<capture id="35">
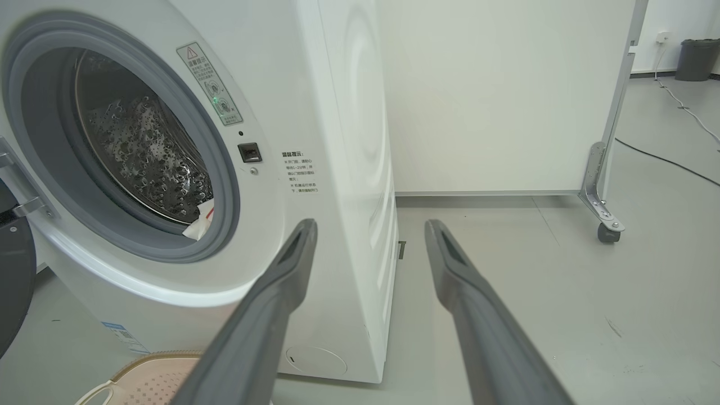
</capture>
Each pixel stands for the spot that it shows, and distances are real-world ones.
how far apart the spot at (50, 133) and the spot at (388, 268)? Approximately 64.1 cm
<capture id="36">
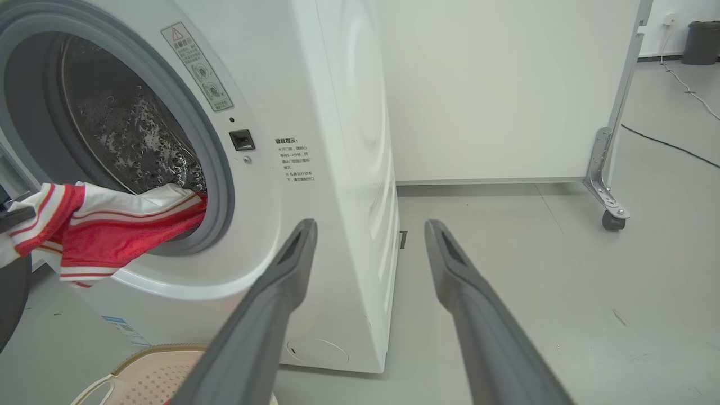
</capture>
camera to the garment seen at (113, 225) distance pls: Approximately 32.4 cm
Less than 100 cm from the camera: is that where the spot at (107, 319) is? Yes
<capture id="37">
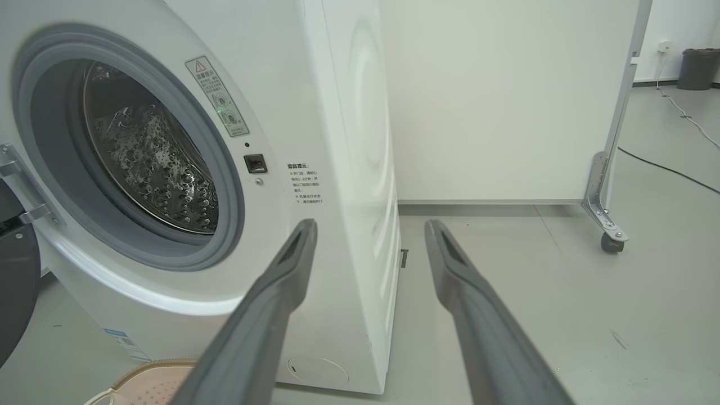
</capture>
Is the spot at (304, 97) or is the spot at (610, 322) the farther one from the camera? The spot at (610, 322)
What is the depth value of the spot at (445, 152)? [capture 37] Approximately 89.0 cm
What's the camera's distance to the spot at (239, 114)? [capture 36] Approximately 27.9 cm
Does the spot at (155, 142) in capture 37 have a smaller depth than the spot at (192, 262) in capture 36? No
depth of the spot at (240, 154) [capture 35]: Approximately 31.1 cm
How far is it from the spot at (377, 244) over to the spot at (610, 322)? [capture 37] Approximately 58.3 cm
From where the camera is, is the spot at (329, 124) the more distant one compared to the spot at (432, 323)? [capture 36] No
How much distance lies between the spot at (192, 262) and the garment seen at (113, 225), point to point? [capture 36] Approximately 13.3 cm
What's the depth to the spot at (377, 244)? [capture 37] Approximately 49.2 cm
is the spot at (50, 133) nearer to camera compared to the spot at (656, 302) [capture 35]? Yes
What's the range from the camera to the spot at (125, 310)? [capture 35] Approximately 53.1 cm
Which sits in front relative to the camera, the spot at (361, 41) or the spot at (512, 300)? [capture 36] The spot at (361, 41)
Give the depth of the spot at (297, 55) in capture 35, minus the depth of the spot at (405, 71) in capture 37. -55.8 cm
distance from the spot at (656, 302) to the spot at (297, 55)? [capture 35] Approximately 89.9 cm
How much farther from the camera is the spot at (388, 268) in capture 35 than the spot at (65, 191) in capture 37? 24.4 cm
